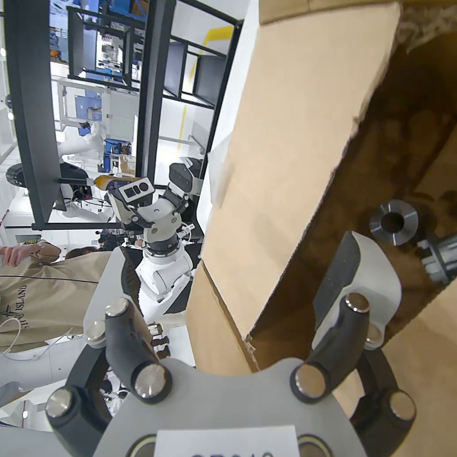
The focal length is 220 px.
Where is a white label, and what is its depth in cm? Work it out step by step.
Location: (258, 442)
Endpoints: (156, 442), (297, 442)
Apparent size = 297 - 156 = 141 px
True size ≈ 3.4 cm
Depth = focal length * true size / apparent size = 220 * 3.4 / 141 = 5.3 cm
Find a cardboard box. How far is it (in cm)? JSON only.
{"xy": [311, 136], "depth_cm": 11.4}
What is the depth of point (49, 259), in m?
0.846
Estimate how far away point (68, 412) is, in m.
0.059
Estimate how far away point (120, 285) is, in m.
0.091
